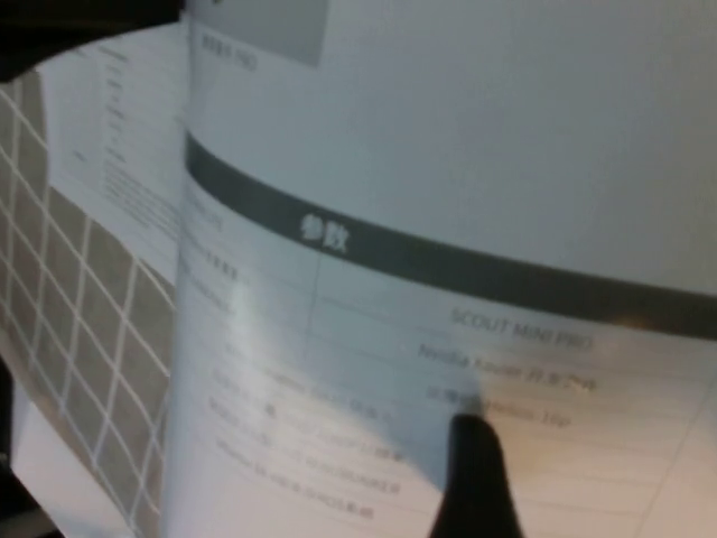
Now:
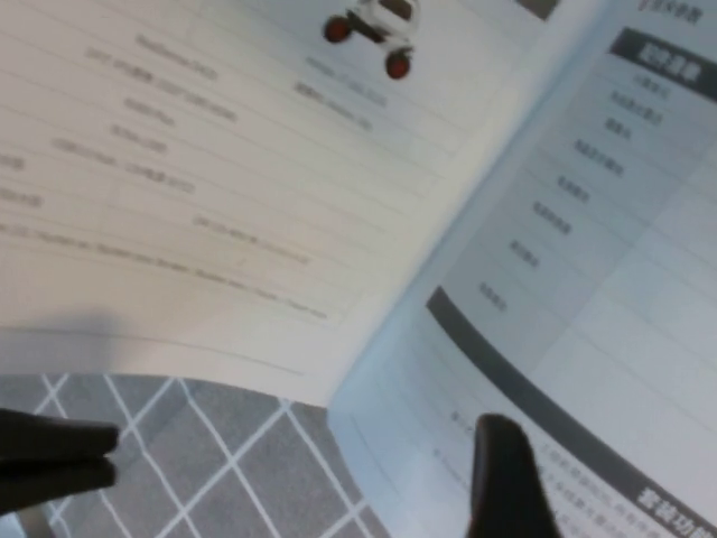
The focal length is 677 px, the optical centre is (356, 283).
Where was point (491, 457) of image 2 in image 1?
on the gripper
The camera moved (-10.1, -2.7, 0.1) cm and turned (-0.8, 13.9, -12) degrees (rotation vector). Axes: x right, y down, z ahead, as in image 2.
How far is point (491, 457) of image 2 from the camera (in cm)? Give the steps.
In image 1: it moves with the camera, so can't triangulate
Estimated depth: about 9.9 cm
